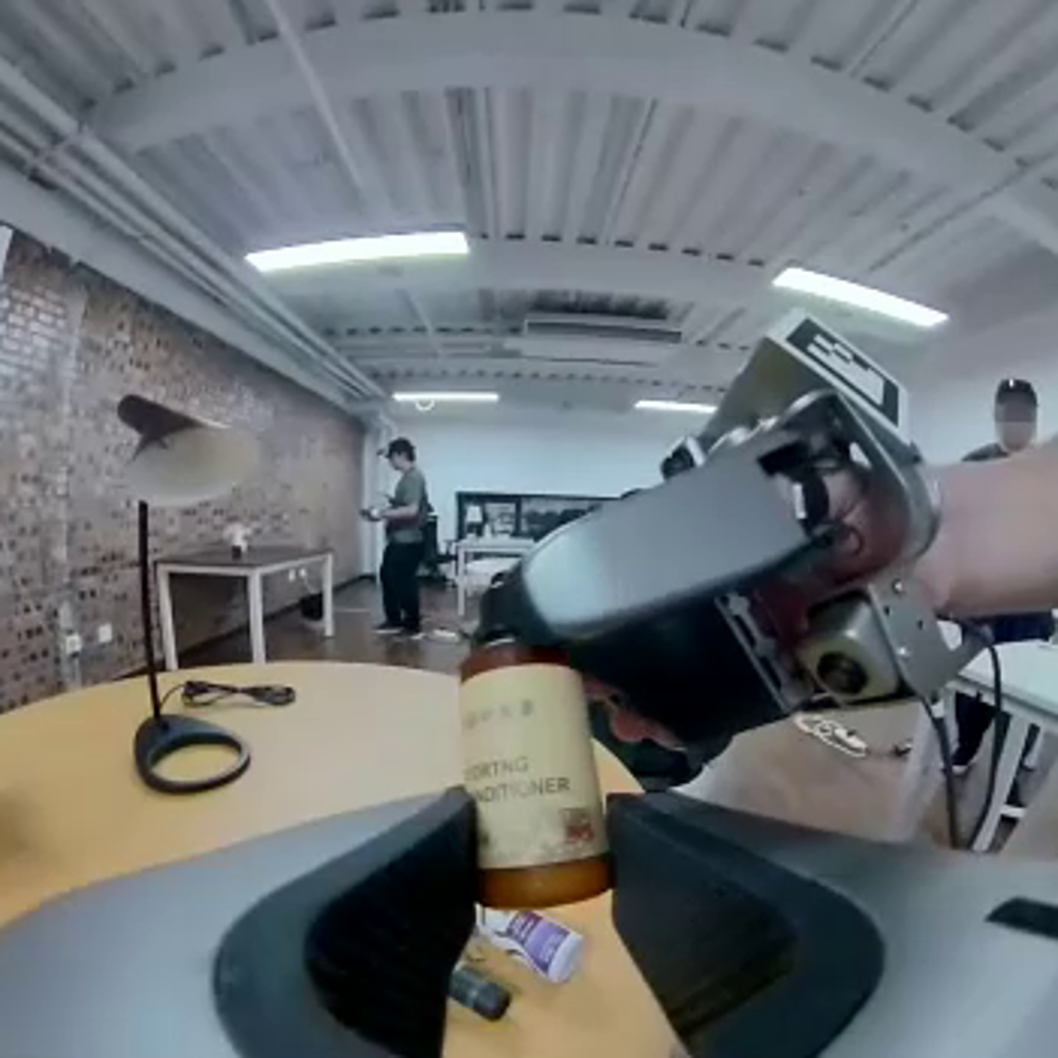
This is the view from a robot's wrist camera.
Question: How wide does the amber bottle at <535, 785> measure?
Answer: About 3.0 centimetres.

